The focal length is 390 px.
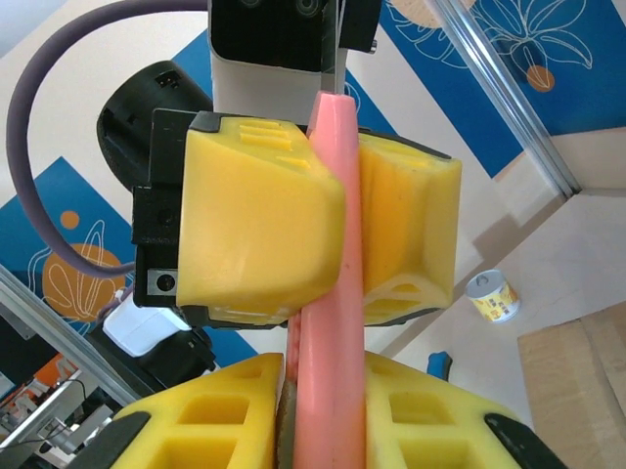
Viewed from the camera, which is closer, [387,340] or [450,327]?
[450,327]

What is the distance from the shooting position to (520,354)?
0.394 metres

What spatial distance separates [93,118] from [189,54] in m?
0.219

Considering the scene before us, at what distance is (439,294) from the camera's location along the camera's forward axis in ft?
0.235

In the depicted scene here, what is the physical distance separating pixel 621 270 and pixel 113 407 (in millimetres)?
1038

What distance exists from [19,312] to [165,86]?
0.775m

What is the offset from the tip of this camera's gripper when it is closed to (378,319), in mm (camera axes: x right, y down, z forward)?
(16, -11, 7)

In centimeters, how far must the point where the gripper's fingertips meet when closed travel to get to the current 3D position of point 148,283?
7.1

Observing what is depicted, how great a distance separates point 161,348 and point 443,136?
687mm

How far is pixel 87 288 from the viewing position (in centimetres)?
77.0

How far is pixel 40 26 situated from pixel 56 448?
0.878 m

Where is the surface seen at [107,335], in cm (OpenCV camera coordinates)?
(-22.1, 10.9, 41.2)

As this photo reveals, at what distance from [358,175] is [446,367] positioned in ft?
2.240

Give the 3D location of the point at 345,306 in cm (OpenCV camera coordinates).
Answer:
(0.6, 1.3, 6.7)

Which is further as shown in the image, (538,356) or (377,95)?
(377,95)

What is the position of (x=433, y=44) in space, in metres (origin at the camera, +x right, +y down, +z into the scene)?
(0.253, -0.392, 0.786)

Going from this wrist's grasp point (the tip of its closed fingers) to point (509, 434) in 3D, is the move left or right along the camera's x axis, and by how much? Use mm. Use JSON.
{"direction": "right", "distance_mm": 29}

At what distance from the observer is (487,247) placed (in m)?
0.884

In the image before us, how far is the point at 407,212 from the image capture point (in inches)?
2.47

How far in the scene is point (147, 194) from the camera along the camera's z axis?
12.4 cm

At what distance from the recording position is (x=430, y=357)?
70.4 centimetres

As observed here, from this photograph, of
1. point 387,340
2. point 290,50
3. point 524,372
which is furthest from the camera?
point 387,340

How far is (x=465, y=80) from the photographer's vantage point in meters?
0.809

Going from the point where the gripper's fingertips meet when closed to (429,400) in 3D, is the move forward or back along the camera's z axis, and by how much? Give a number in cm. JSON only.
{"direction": "back", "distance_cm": 2.3}

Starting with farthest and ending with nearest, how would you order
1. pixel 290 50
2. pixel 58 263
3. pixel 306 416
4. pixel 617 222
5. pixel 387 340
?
pixel 387 340 → pixel 58 263 → pixel 617 222 → pixel 290 50 → pixel 306 416

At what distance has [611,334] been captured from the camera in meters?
0.342

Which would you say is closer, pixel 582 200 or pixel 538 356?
pixel 538 356
